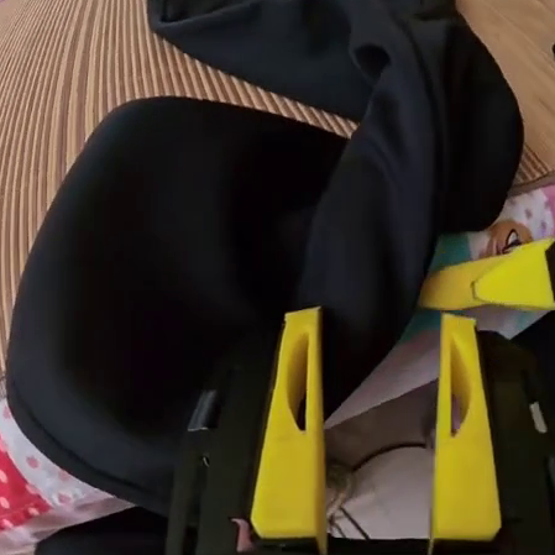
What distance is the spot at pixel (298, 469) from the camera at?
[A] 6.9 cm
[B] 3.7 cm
[A] 6.9 cm
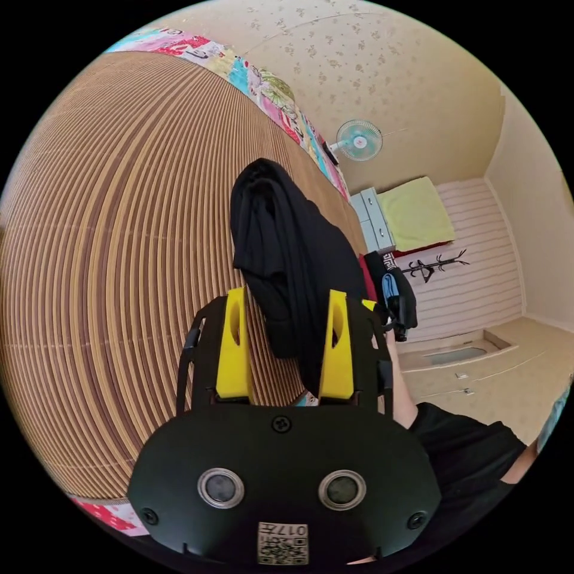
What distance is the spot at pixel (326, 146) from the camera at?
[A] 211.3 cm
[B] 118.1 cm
[B] 118.1 cm
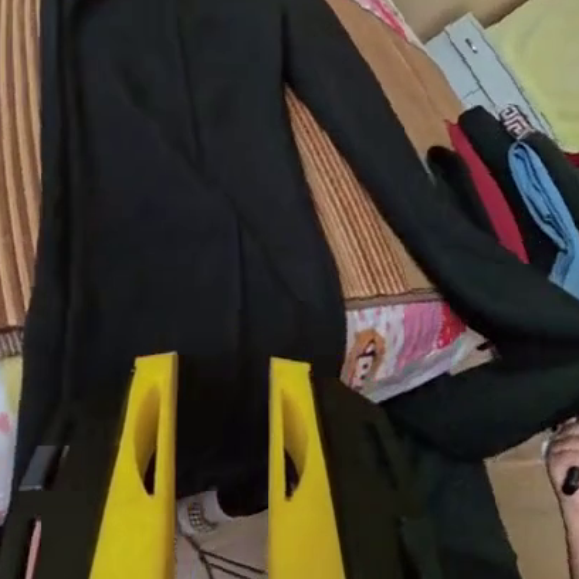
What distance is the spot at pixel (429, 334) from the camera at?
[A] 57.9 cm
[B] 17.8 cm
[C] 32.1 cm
[A] 57.9 cm
